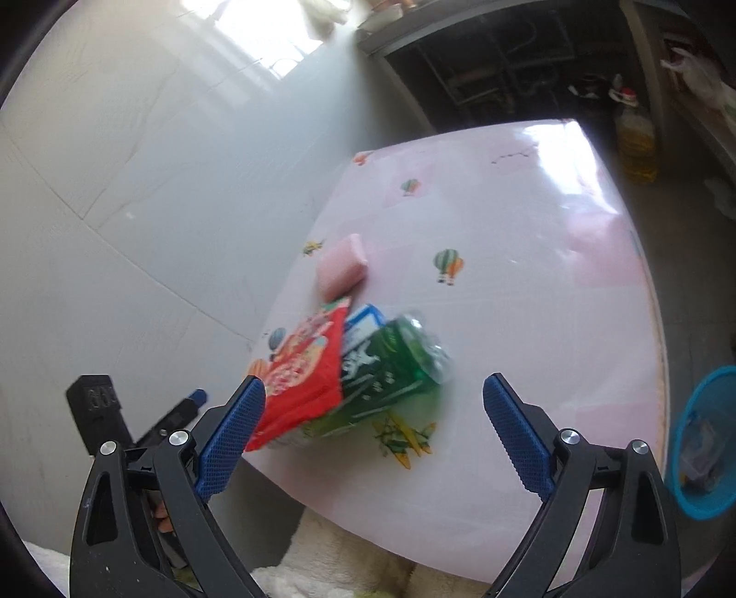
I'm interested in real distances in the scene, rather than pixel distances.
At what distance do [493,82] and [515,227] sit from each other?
1359 millimetres

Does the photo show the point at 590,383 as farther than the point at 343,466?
No

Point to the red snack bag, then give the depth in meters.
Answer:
(303, 382), 0.235 meters

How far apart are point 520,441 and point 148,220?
1.889ft

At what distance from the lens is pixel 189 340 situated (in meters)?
0.436

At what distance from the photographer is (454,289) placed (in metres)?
0.287

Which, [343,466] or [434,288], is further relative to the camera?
[434,288]

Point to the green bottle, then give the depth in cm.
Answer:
(391, 372), 20.1 cm

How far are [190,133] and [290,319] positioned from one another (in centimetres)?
44.5

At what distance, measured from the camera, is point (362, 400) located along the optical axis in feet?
0.693

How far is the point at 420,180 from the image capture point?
0.448 metres

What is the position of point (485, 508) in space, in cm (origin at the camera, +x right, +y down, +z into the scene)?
(7.9, 14.9, 15.4)

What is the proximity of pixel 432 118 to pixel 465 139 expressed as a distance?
2.715 feet

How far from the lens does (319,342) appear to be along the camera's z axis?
277 millimetres

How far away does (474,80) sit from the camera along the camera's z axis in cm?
108.1

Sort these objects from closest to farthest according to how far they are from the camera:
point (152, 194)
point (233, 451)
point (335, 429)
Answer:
point (233, 451)
point (335, 429)
point (152, 194)

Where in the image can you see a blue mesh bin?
(708, 442)

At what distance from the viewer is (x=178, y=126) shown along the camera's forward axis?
0.383 metres

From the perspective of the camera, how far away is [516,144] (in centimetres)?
35.1

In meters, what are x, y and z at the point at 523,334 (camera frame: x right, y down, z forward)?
(0.123, 0.027, 0.215)
